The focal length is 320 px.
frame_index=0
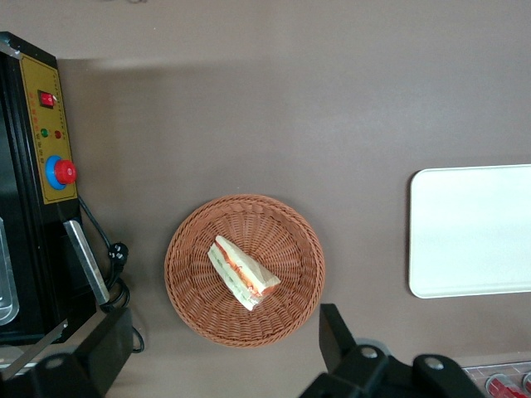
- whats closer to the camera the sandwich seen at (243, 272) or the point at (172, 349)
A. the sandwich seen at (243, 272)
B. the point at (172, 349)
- A
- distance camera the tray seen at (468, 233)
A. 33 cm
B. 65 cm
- B
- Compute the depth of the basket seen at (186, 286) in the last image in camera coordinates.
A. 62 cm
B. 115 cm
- A
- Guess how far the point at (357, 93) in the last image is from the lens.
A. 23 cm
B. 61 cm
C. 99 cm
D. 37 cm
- B
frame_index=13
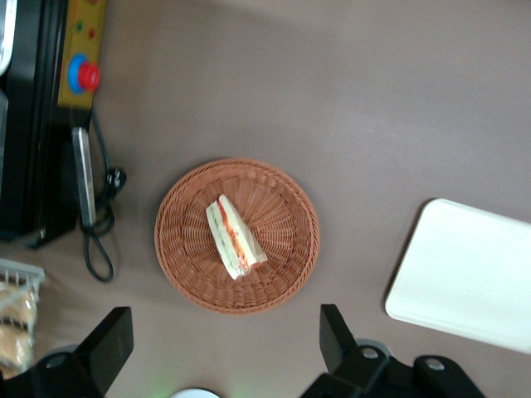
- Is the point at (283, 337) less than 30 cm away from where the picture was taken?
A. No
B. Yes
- A
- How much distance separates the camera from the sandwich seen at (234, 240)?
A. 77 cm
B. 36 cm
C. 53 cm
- C
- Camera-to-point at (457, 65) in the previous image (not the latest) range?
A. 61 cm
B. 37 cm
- A
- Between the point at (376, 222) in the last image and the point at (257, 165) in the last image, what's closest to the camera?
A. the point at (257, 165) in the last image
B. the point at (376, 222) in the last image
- A
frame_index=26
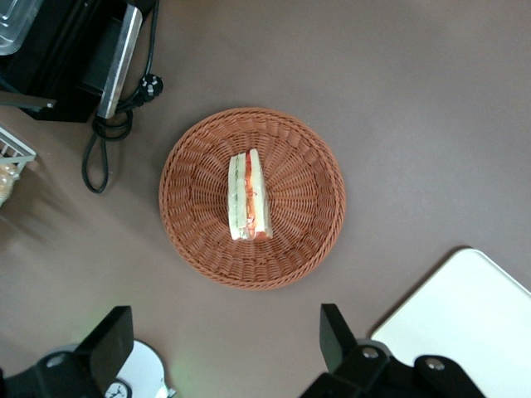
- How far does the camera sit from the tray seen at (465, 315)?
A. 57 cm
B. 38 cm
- A
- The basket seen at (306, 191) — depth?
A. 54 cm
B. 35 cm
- A
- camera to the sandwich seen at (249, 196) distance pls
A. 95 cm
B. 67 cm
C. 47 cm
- C
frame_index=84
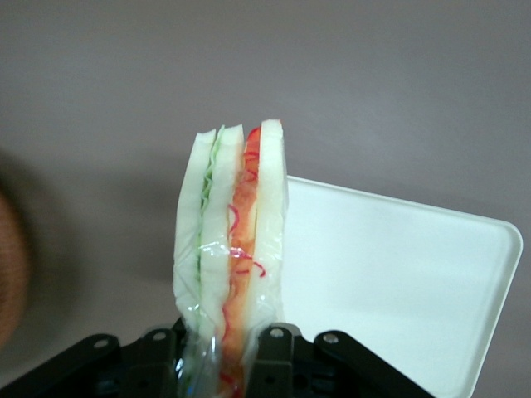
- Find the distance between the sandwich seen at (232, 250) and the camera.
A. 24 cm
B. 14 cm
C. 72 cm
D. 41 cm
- B
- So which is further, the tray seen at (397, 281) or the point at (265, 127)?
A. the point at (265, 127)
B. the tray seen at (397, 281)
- B
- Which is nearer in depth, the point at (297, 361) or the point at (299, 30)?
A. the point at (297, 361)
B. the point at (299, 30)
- A
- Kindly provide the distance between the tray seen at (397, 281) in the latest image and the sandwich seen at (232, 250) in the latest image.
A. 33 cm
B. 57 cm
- A
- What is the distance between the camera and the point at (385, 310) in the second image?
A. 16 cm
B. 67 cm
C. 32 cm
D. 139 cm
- B
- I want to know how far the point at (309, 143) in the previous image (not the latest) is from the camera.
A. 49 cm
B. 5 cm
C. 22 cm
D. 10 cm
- A
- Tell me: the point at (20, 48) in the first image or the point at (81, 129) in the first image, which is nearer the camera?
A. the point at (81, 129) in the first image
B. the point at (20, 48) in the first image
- B
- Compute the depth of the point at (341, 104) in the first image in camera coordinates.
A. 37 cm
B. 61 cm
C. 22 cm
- B
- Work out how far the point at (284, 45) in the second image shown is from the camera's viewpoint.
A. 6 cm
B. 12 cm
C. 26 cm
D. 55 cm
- D
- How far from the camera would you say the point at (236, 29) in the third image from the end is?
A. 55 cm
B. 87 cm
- A
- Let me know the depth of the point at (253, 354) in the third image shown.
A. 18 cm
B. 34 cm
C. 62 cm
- C
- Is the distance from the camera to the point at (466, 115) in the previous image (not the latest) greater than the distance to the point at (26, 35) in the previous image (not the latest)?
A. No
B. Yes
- B
